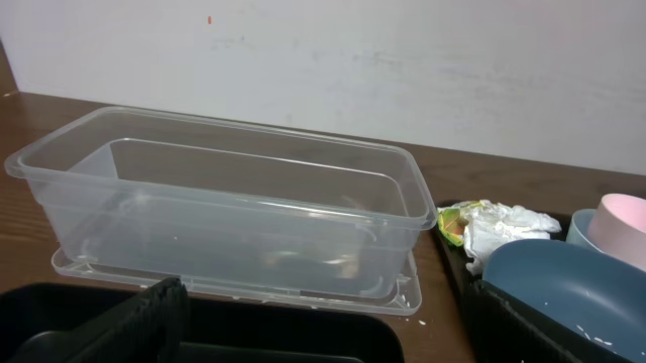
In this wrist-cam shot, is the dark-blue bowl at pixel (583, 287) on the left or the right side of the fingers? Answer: Right
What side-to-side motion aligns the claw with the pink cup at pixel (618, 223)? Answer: 28.3 centimetres right
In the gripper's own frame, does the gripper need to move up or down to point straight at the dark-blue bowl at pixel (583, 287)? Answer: Down
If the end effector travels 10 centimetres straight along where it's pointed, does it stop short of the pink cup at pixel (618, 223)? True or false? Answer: True
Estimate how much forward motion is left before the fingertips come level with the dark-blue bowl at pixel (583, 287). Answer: 17.3 centimetres
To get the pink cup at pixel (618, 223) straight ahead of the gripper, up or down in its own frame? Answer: Down
